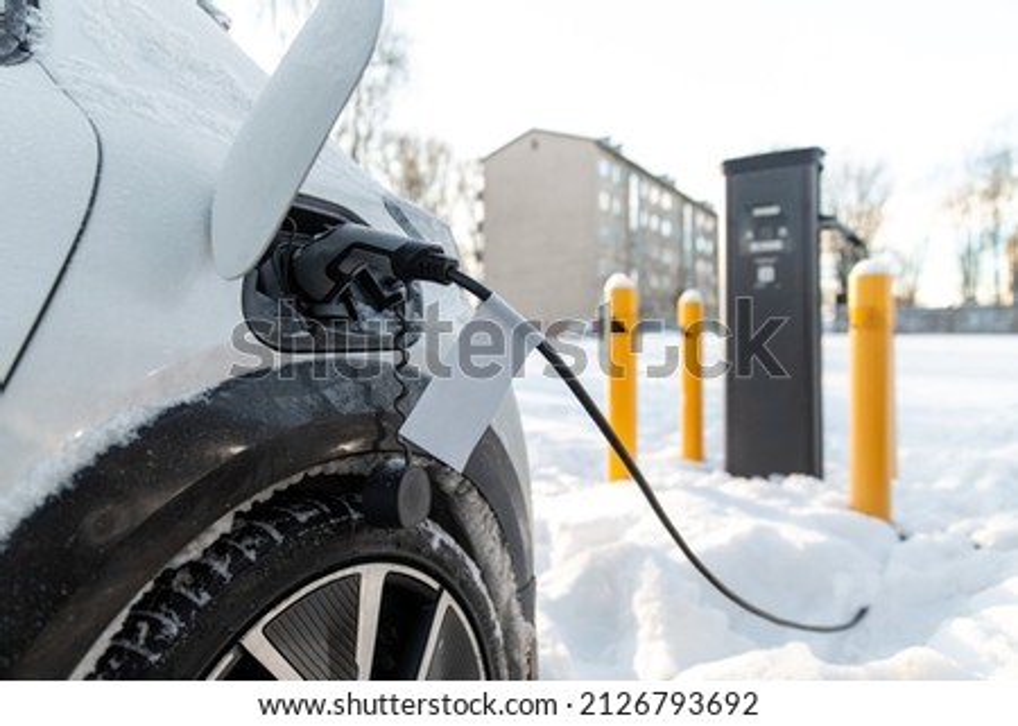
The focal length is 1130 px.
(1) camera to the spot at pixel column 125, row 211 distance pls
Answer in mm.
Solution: Close to 1843 mm.
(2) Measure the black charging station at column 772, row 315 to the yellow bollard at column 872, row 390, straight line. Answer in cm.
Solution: Estimated: 79.5 cm.
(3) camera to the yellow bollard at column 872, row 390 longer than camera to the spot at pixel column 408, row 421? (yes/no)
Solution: Yes.
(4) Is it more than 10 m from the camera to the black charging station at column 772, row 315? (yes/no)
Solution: No.
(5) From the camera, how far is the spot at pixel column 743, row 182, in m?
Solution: Its depth is about 4.999 m.
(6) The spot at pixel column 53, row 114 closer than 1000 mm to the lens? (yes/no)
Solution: No.
